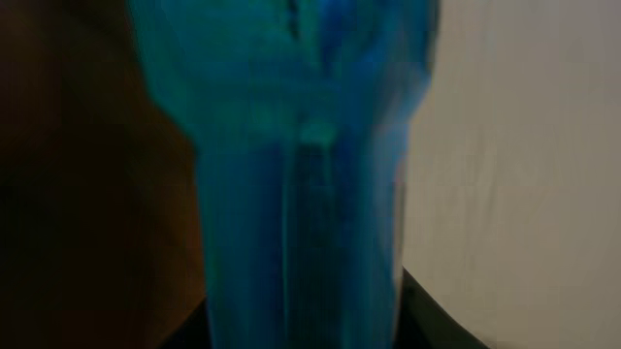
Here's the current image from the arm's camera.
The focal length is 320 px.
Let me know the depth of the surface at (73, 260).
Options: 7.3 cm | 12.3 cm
12.3 cm
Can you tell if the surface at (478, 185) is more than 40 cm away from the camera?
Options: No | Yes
No
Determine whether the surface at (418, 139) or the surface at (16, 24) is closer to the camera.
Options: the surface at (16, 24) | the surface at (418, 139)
the surface at (16, 24)
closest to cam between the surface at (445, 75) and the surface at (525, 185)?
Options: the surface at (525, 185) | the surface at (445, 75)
the surface at (445, 75)
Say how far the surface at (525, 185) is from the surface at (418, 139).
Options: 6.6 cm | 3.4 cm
6.6 cm
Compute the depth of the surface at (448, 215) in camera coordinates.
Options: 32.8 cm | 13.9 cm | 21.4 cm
21.4 cm
